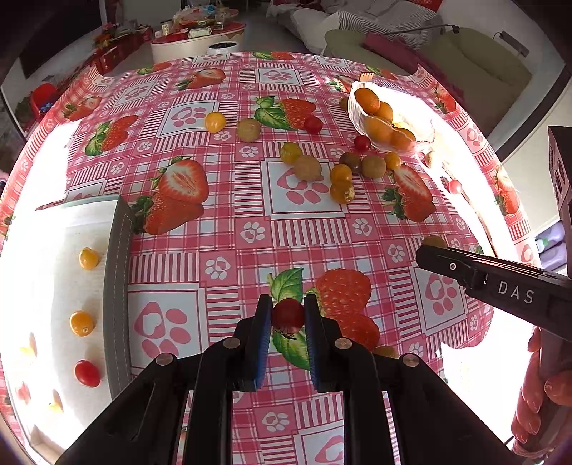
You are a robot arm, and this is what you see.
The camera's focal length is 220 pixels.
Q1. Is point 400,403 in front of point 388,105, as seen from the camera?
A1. Yep.

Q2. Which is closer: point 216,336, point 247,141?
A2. Point 216,336.

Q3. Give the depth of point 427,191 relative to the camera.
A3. 0.23 m.

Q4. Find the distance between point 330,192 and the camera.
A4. 0.19 m.

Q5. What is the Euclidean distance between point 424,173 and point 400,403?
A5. 0.28 m.

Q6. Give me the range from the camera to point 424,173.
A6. 0.24 m.

